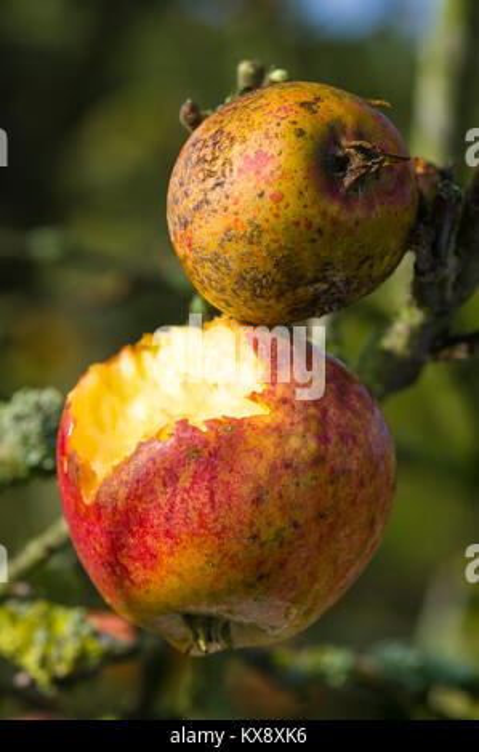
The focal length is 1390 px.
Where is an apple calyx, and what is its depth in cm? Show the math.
Position in the image: (362, 160)
Edges: (337, 165), (409, 157)
Size in the image = sqrt((409 - 337)^2 + (165 - 157)^2) = 72 px
Actual size: about 1.5 cm
Distance from the camera = focal length * actual size / size in the image = 1390 * 1.5 / 72 = 29.0 cm
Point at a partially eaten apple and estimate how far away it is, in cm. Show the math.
Position in the image: (221, 485)
Edges: (61, 421), (375, 546)
Size in the image = sqrt((375 - 61)^2 + (546 - 421)^2) = 338 px
Actual size: about 7.3 cm
Distance from the camera = focal length * actual size / size in the image = 1390 * 7.3 / 338 = 30.0 cm
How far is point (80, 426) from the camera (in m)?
0.315
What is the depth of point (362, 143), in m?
0.283
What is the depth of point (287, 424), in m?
0.294
